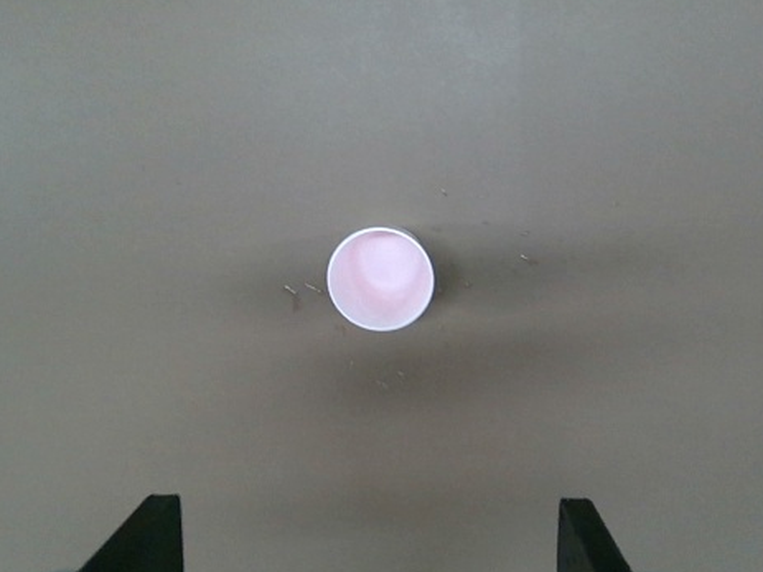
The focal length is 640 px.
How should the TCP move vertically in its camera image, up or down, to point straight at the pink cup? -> Up
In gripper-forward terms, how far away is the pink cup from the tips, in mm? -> 362 mm
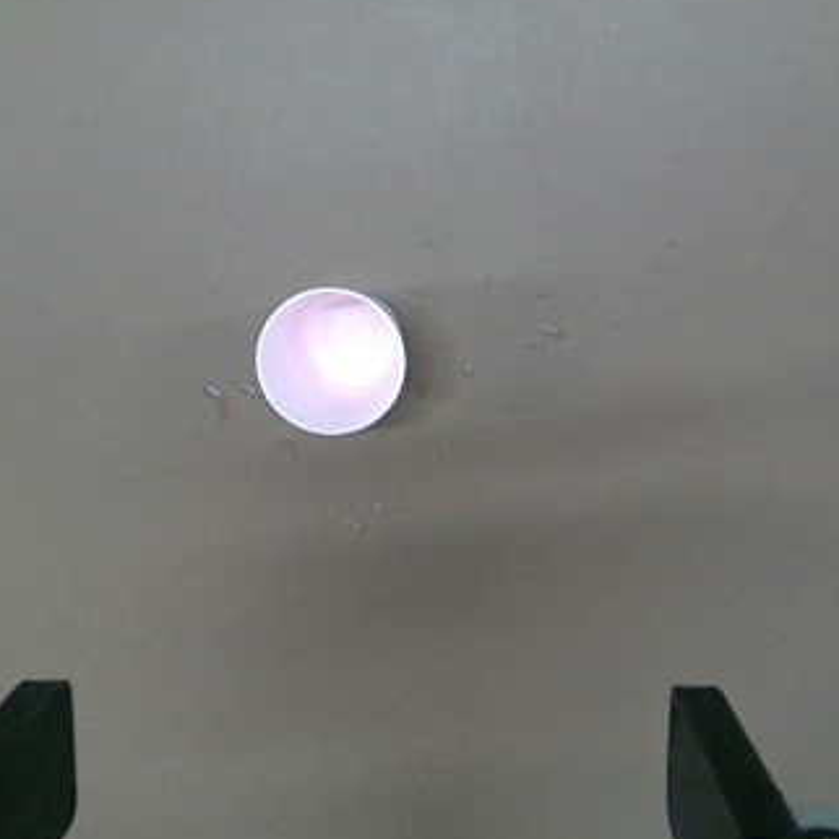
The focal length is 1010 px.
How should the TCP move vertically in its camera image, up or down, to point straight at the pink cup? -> Up
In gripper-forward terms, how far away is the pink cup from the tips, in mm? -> 416 mm
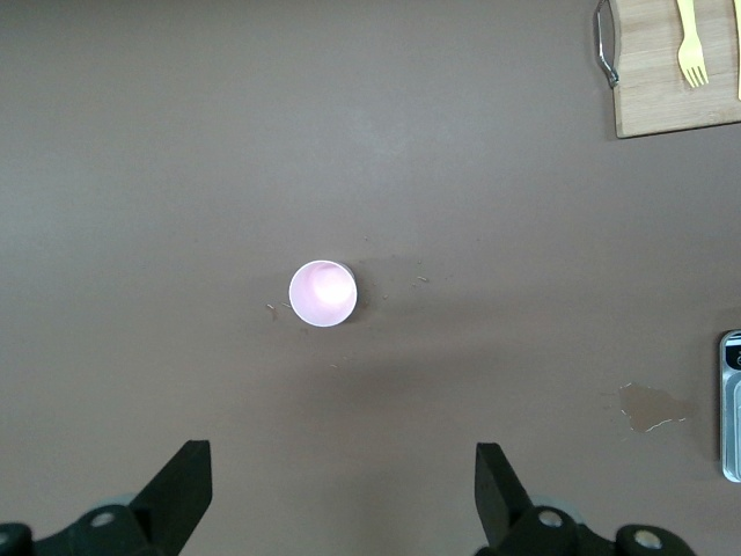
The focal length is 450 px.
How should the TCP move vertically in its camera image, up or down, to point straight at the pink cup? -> Up
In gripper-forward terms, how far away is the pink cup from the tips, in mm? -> 406 mm
